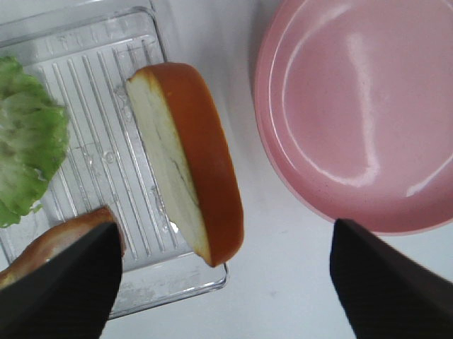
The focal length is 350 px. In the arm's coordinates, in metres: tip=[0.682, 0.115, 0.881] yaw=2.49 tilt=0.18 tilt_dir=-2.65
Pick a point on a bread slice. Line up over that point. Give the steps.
Bread slice: pixel (177, 116)
Going straight down, the gripper lands at: (220, 221)
Error right in the picture ≈ -0.017 m
Error up in the picture ≈ 0.041 m
Picture right, in the arm's axes = (cos(yaw), sin(yaw)) = (cos(2.49), sin(2.49)) = (-0.795, 0.606)
Picture up, in the arm's axes = (-sin(yaw), cos(yaw)) = (-0.606, -0.795)
Move = error right × picture right + error up × picture up = -0.017 × (-0.795, 0.606) + 0.041 × (-0.606, -0.795) = (-0.011, -0.043) m
New position = tip + move = (0.682, 0.115) + (-0.011, -0.043) = (0.671, 0.072) m
Length of the move = √((-0.011)² + (-0.043)²) = 0.044 m
Lined up to begin with (within 0.02 m)? 0.044 ≥ 0.02, so no
